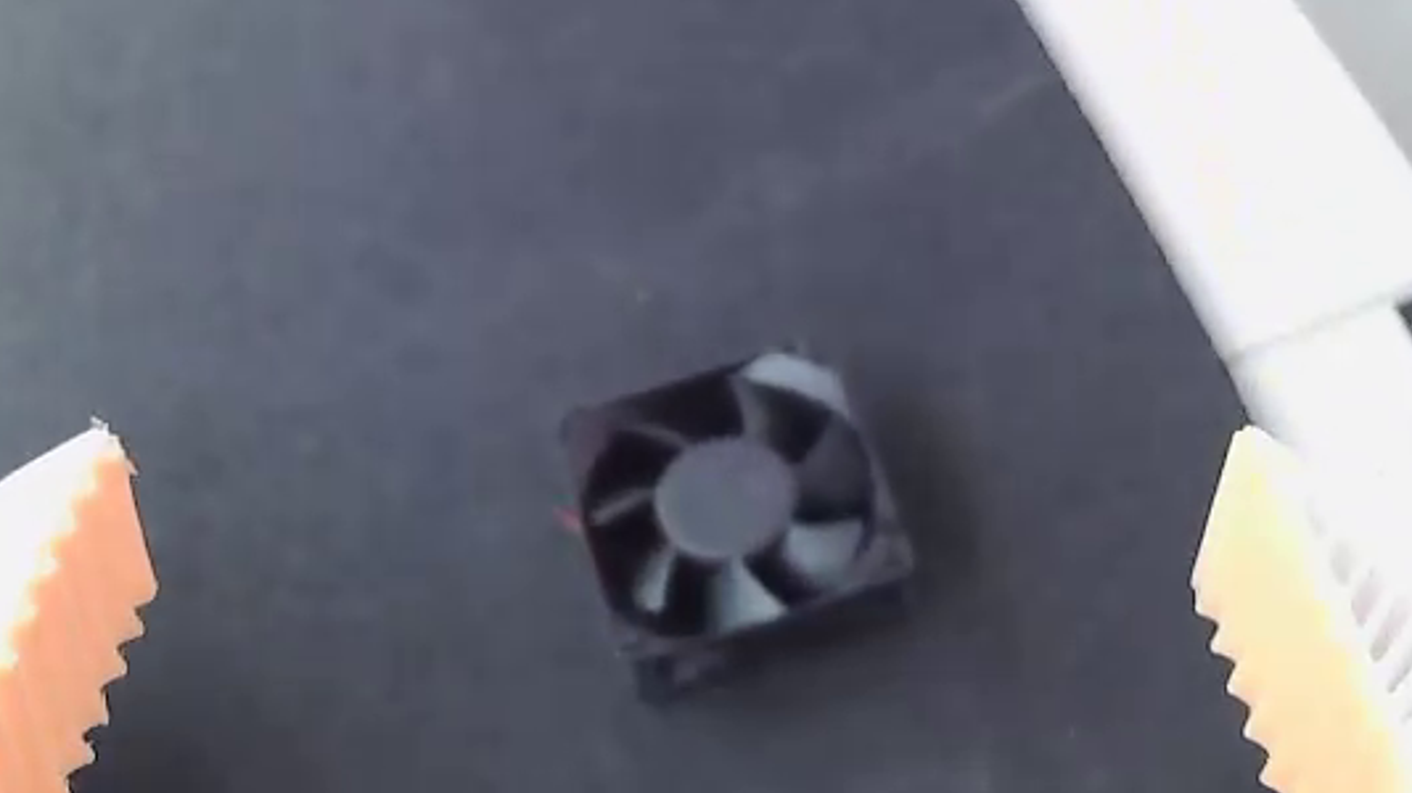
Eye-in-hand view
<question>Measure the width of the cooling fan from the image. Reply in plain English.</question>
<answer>I'd say 9.2 centimeters.</answer>
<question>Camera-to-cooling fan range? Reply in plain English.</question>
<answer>It's about 44.2 centimeters away.</answer>
